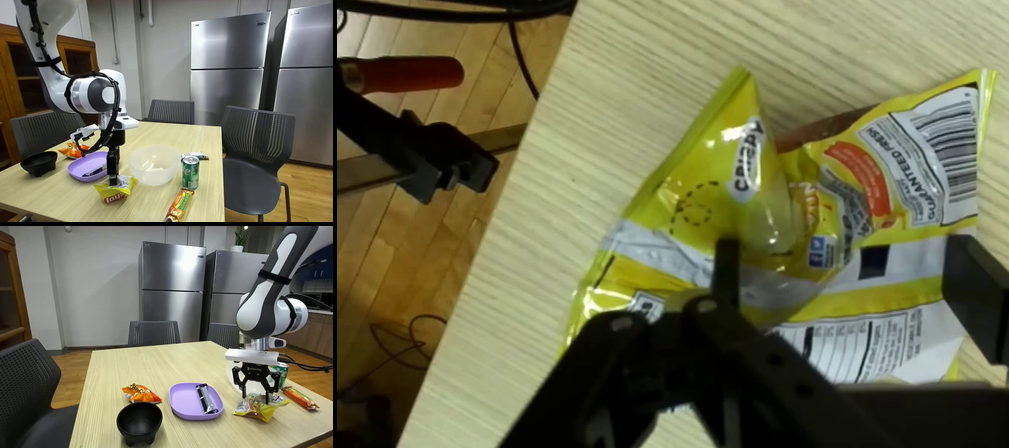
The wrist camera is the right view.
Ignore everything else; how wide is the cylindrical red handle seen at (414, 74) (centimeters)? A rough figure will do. 2
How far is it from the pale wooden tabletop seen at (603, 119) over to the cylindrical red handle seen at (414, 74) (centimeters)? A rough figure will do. 19
